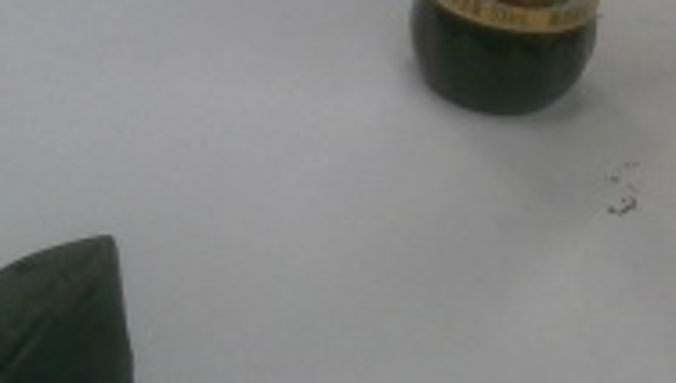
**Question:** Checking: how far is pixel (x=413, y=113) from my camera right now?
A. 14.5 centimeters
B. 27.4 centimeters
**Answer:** B. 27.4 centimeters

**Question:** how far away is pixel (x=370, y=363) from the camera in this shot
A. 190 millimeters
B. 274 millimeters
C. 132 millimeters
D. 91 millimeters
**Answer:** A. 190 millimeters

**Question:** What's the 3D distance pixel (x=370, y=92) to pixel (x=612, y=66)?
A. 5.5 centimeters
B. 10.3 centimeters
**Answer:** B. 10.3 centimeters

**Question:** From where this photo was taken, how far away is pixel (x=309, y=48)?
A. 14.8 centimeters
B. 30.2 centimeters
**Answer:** B. 30.2 centimeters

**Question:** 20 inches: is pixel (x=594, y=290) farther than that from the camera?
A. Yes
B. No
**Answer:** B. No

